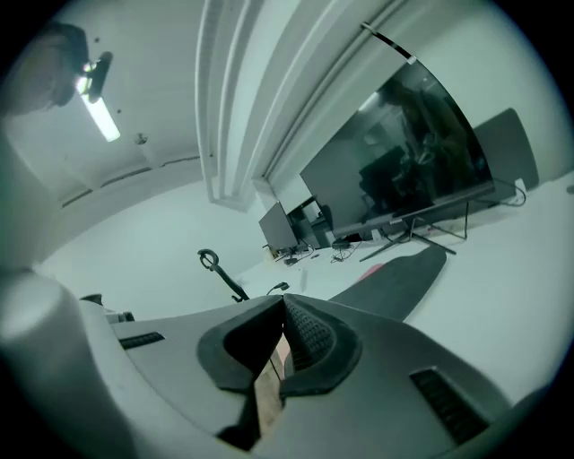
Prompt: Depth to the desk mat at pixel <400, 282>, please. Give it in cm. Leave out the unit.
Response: 26.2

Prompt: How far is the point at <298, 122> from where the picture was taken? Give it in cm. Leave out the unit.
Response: 96.2

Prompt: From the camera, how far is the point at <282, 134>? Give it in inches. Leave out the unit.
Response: 43.5

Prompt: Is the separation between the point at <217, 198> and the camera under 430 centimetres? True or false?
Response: True

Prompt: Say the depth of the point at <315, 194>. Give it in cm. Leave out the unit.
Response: 63.0

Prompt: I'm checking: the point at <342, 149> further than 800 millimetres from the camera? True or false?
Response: False

